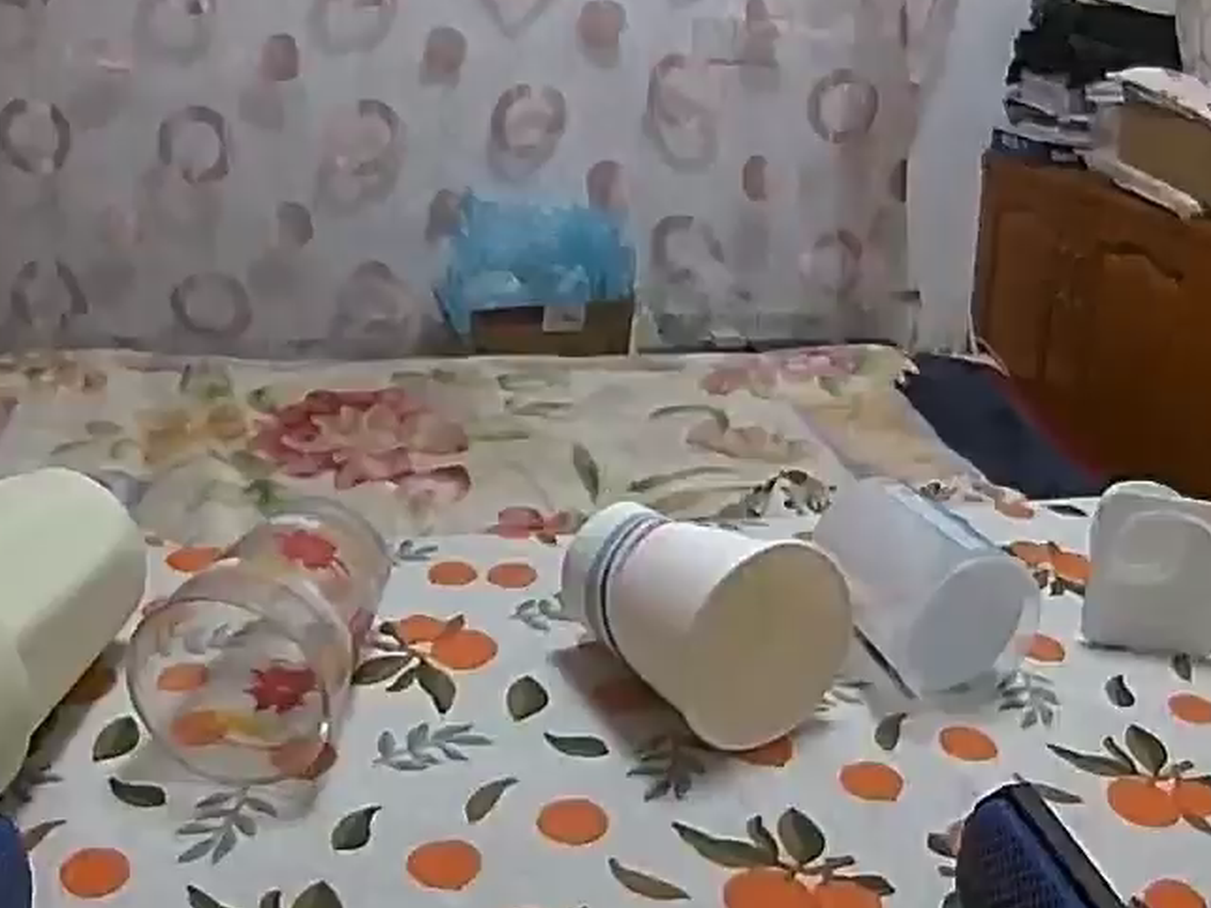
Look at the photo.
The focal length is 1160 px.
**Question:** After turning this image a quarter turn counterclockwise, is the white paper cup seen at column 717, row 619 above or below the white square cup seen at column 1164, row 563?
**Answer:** below

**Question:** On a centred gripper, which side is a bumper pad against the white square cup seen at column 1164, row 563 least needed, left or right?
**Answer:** left

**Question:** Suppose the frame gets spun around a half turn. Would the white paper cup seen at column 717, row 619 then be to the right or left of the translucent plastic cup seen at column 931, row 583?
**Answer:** right

